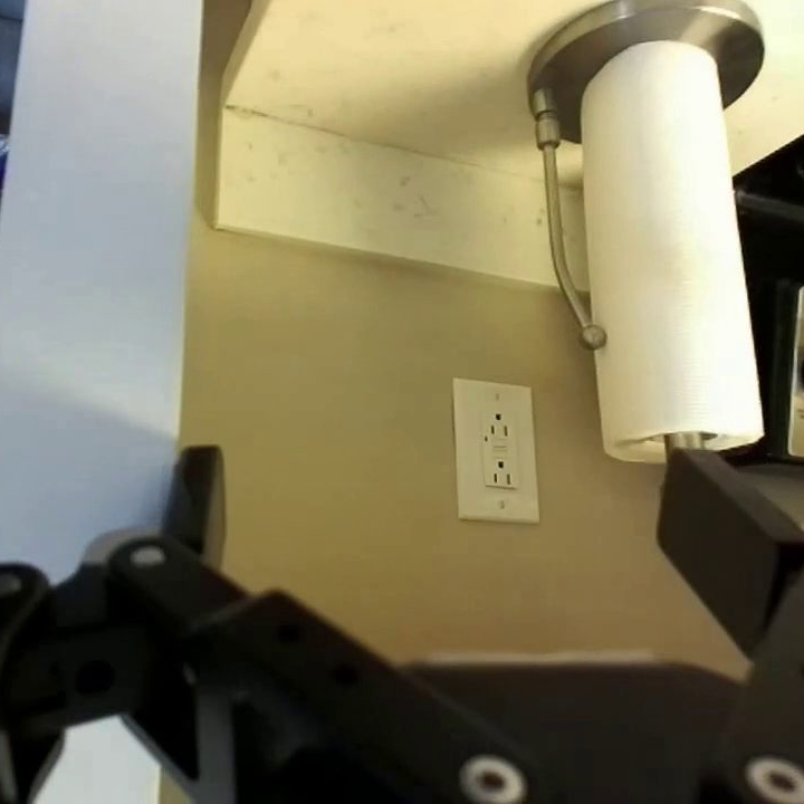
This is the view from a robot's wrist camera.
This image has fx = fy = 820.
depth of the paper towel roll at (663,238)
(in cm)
57.4 centimeters

